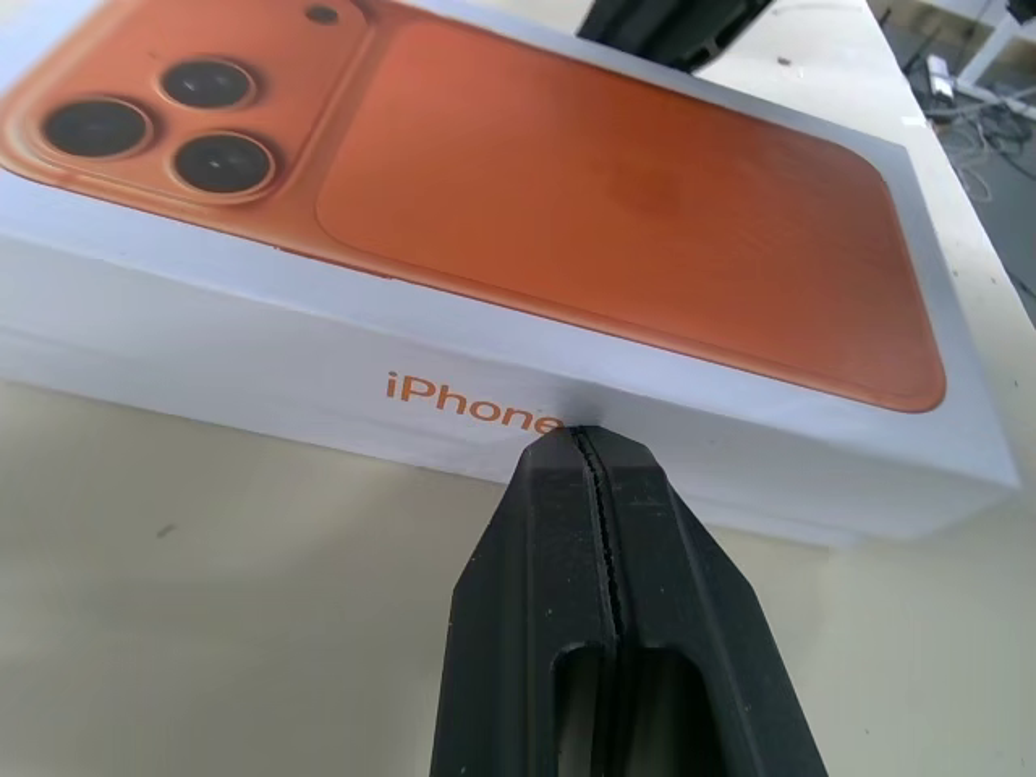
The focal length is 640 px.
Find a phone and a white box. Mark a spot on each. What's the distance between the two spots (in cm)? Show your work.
Phone: at (400, 141), depth ~ 10.5 cm
White box: at (135, 308), depth ~ 8.7 cm
Offset in the image plane ~ 4.5 cm
Depth offset = 10.5 - 8.7 = 1.8 cm
Straight-line distance = sqrt(offset in the image plane**2 + depth offset**2) = sqrt(4.5**2 + 1.8**2) = 4.8 cm
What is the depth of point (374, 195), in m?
0.096
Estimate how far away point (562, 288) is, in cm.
9.4
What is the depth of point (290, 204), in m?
0.092
